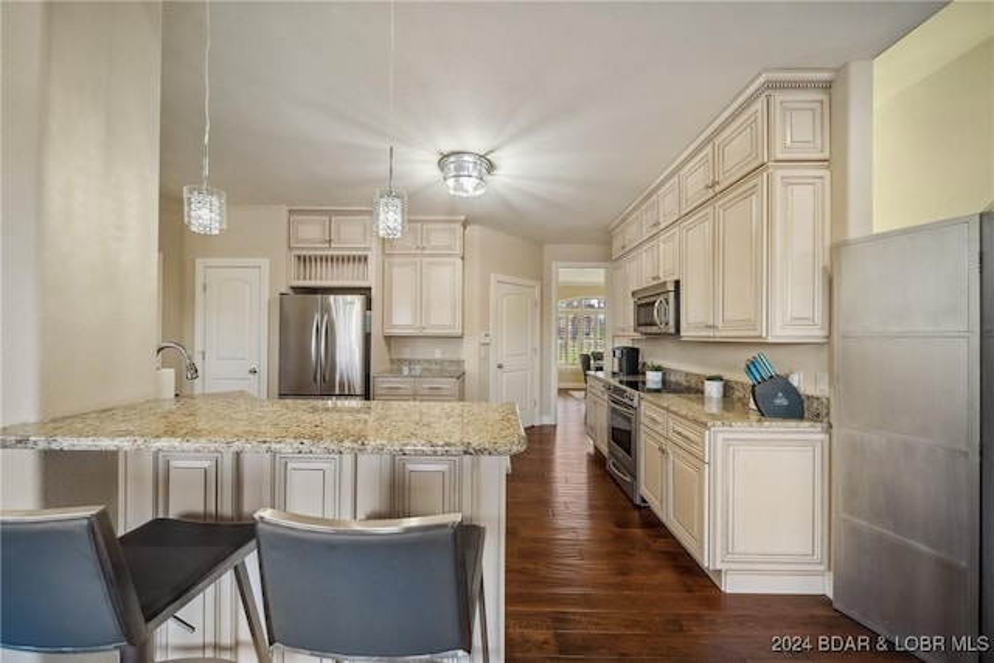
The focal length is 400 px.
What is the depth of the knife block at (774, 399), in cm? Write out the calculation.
Edges: (752, 397), (802, 397)
Actual size ≈ 26.8 cm
Apparent size = 802 − 752 = 50 px
Distance from the camera = focal length × actual size / apparent size = 400 × 26.8 / 50 = 214.4 cm
